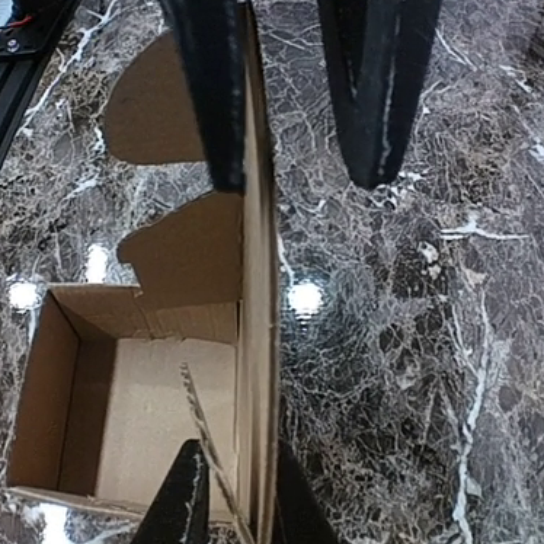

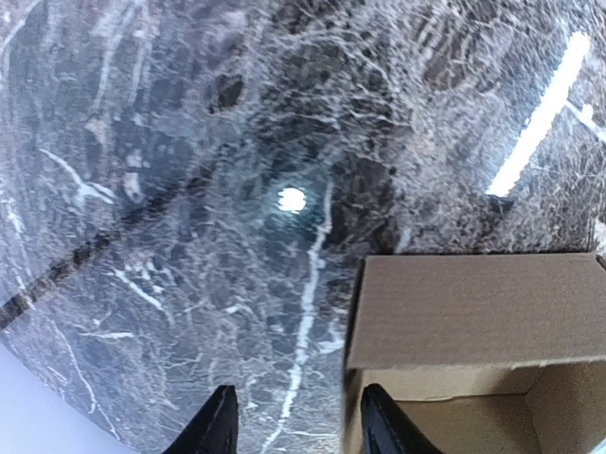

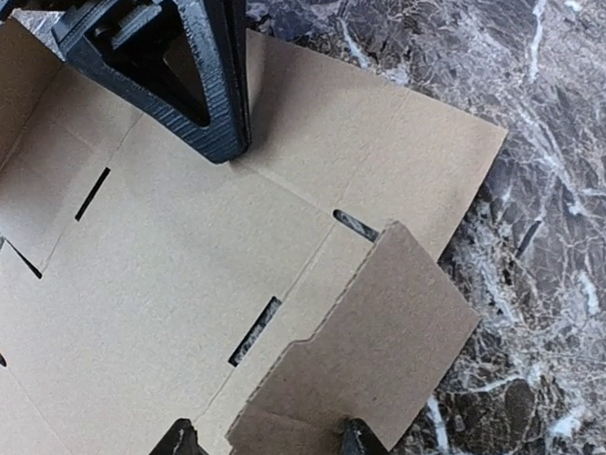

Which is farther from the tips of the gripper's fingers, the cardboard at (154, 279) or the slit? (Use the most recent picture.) The cardboard
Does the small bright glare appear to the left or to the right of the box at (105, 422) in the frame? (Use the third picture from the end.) Right
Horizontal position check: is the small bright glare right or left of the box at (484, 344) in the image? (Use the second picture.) Left
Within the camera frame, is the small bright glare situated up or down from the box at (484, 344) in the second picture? Up
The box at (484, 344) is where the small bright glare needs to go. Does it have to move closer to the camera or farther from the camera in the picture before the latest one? Closer
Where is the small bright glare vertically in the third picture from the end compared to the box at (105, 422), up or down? Up
